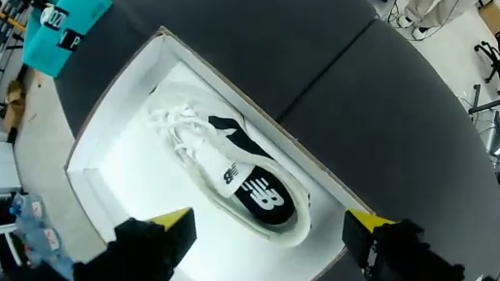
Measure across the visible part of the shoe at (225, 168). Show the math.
Actual size ≈ 8.3 cm
Opposite edges: (202, 189), (255, 142)
Size in the image = √((255 − 202)² + (189 − 142)²) = 71 px
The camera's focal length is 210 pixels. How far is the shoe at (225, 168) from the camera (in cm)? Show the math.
Distance from the camera = focal length × actual size ÷ size in the image = 210 × 8.3 ÷ 71 = 24.5 cm
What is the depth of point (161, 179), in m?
0.31
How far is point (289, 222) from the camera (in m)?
0.25
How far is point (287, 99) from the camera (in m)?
0.32
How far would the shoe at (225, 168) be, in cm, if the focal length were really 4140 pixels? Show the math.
Distance from the camera = focal length × actual size ÷ size in the image = 4140 × 8.3 ÷ 71 = 484.0 cm
